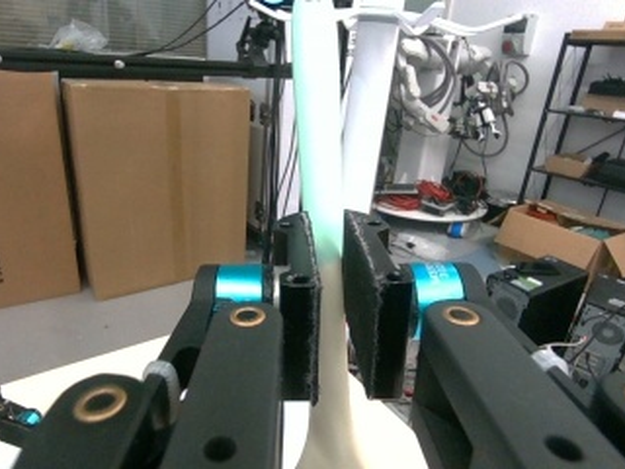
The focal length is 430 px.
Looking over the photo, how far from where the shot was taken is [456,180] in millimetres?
3204

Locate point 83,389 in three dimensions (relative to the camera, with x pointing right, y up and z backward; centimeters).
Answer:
(-3.0, -2.0, -5.3)

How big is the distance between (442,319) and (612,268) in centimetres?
254.3

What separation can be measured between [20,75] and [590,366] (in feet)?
7.305

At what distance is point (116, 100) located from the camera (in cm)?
156.7

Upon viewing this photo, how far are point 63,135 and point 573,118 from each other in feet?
9.444

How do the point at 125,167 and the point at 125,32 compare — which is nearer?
the point at 125,167

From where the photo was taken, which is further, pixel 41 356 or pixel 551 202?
pixel 551 202

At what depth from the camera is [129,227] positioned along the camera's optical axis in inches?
69.84

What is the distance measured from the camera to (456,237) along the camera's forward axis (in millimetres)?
2889

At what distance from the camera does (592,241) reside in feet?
7.114

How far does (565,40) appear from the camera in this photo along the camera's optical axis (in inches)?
98.60

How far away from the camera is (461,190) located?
316.7 centimetres

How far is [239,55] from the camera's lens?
1.154 metres

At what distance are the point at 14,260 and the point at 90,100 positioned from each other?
0.727 metres

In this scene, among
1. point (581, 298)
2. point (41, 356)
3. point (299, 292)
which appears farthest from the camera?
point (581, 298)

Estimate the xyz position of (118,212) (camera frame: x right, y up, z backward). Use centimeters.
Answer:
(-81.3, 9.4, -172.0)
